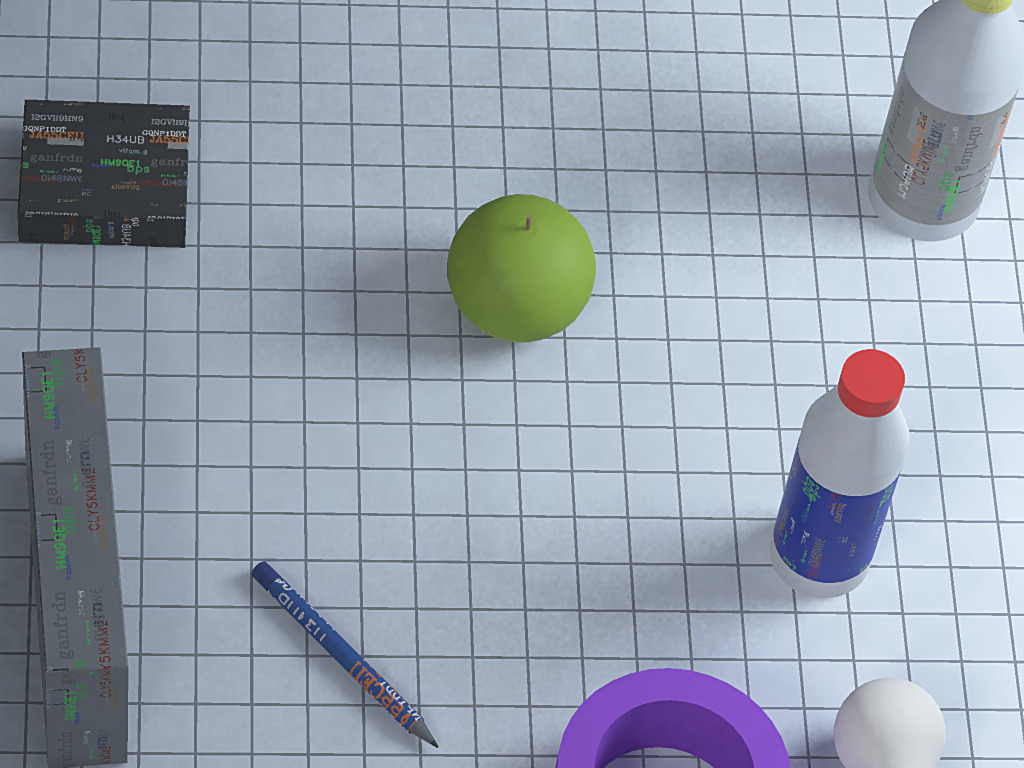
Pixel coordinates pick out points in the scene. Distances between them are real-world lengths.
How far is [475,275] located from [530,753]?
0.817 feet

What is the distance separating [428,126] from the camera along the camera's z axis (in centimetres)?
208.8

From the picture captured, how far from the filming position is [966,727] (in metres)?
1.92

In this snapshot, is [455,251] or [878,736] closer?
[878,736]

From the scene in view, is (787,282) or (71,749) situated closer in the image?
(71,749)

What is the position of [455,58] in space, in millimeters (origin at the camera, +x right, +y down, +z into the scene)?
(-31, -176, 2114)

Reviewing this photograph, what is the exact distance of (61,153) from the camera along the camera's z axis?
202.3cm

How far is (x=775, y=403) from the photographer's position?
2010 millimetres

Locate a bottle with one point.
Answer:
(842, 479)

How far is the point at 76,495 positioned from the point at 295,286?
236 millimetres

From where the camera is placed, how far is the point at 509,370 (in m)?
2.01

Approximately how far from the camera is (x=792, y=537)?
1.92 metres

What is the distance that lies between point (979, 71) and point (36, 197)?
19.11 inches

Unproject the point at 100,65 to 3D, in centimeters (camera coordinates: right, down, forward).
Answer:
(-22.0, -17.1, 209.1)

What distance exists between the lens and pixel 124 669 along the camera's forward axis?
1.79m

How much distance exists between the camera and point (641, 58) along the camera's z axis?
2.12 metres

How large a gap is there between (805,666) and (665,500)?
0.376 ft
